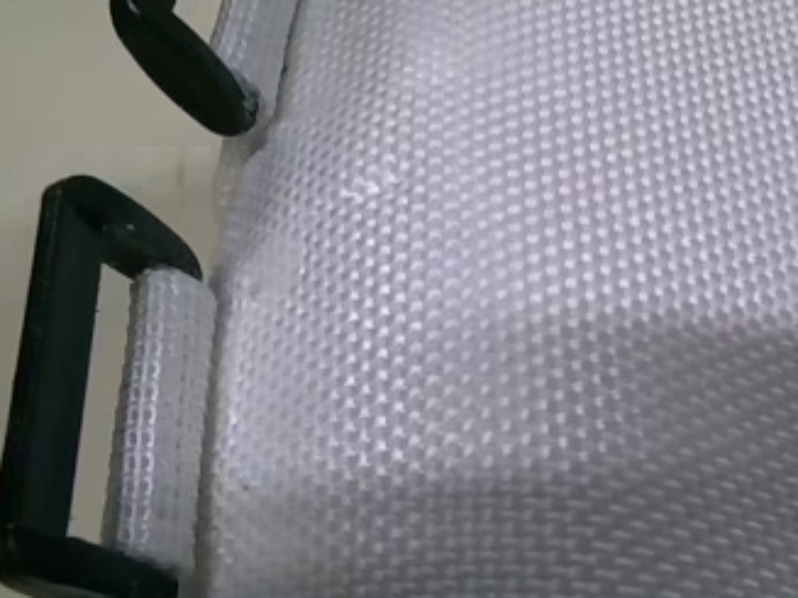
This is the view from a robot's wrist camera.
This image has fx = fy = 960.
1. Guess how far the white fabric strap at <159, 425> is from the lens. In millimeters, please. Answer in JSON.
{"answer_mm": 72}
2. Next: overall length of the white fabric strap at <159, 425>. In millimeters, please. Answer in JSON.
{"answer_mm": 23}
